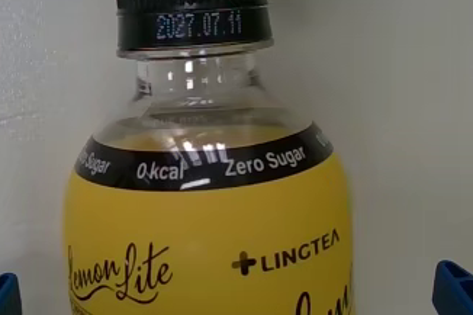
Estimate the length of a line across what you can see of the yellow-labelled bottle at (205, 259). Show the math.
True span ≈ 5.6 cm
Edge pixels: (67, 263), (352, 255)
Span in pixels = √((352 - 67)² + (263 - 255)²) = 285 px
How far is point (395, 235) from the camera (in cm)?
18.0
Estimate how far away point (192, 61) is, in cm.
11.0
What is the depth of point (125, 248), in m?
0.099
